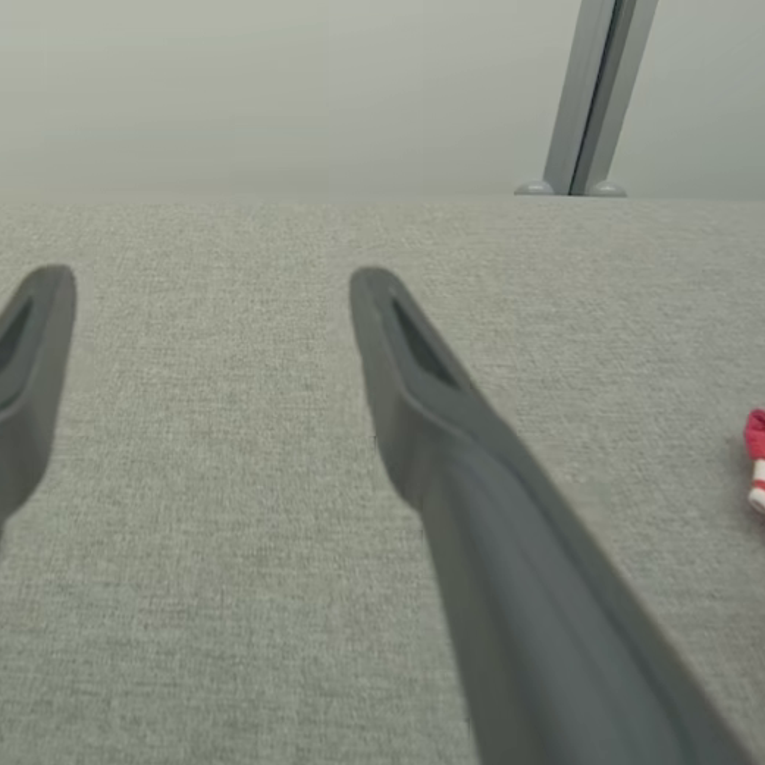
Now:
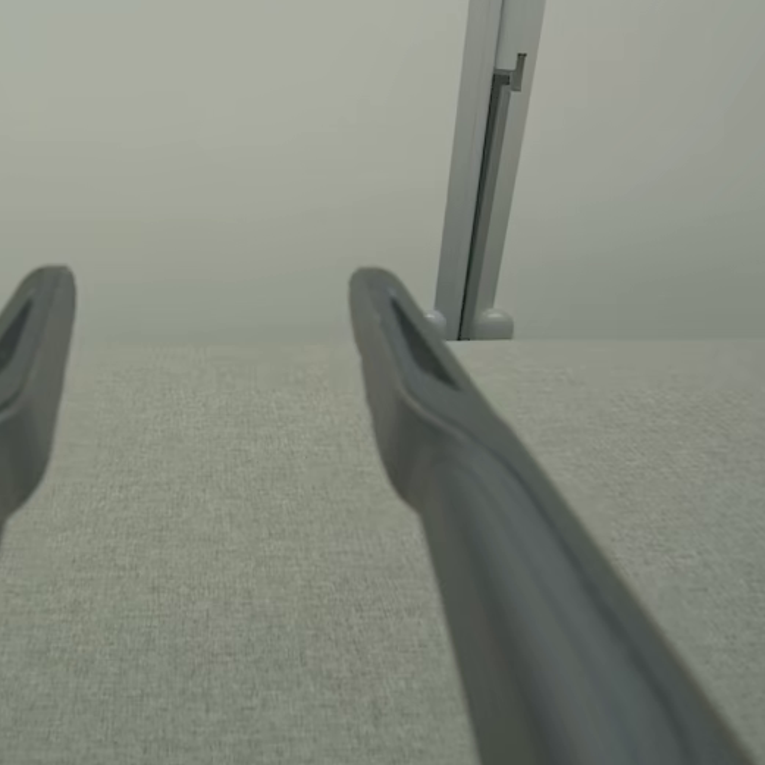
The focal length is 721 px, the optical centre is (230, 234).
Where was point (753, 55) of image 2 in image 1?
out of view
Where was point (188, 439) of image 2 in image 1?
[320, 265]
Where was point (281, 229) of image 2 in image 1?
[387, 90]
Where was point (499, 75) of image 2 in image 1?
out of view
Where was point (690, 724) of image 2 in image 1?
on the gripper
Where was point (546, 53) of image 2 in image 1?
out of view
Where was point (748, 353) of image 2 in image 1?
out of view
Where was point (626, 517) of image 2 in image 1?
out of view
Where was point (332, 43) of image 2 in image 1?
out of view
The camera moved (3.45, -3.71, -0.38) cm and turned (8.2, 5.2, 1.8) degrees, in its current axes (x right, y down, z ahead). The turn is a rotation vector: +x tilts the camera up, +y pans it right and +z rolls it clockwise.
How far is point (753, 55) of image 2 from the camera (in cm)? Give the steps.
In image 1: out of view, so can't triangulate
Depth by eye ~ 66.8 cm
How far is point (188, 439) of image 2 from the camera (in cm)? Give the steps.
In image 1: (320, 265)
Lens distortion: small
Corrected for the turn = (320, 265) rotated by (-8.2, -5.2, -1.8) degrees = (258, 367)
Parallax in y = 367 - 439 = -72 px
Pixels from centre = 367 - 234 = 133 px
Depth = (focal length * move down - pixels from centre * move ahead) / parallax = (721 * (-3.71) - 133 * (-0.38)) / (-72) = (-2674.91 - (-50.54)) / (-72) = -2624.37 / (-72) = 36.4 cm
